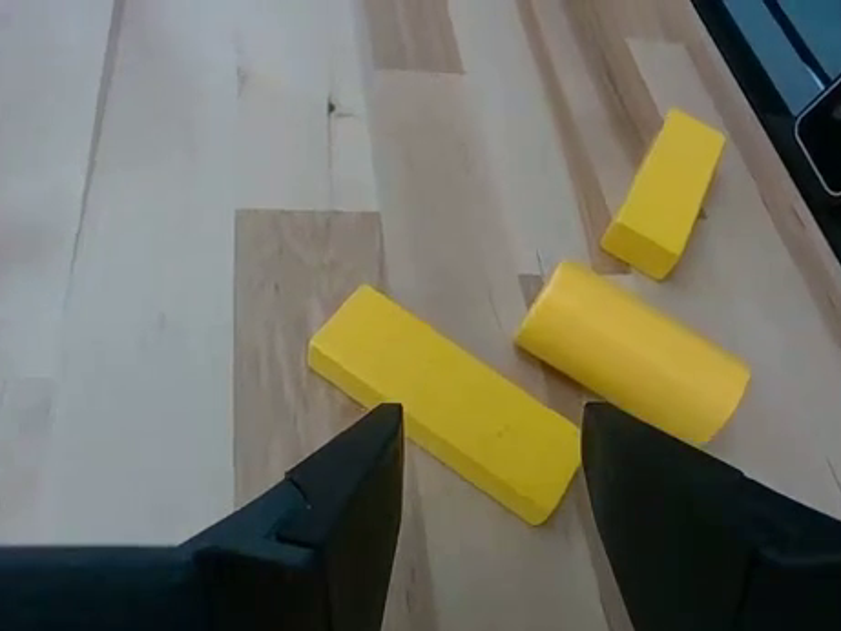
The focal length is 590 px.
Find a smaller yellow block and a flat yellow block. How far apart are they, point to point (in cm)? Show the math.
Smaller yellow block: at (663, 192), depth ≈ 21.1 cm
Flat yellow block: at (440, 402), depth ≈ 15.1 cm
Gap across the image ≈ 10.5 cm
Depth gap = 21.1 - 15.1 = 6.0 cm
Straight-line distance = sqrt(gap across the image^2 + depth gap^2) = sqrt(10.5^2 + 6.0^2) = 12.1 cm
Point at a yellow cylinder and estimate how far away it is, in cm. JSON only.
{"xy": [633, 352], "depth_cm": 15.8}
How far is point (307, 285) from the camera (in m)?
0.177
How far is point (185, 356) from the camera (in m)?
0.158
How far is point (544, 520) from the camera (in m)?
0.157
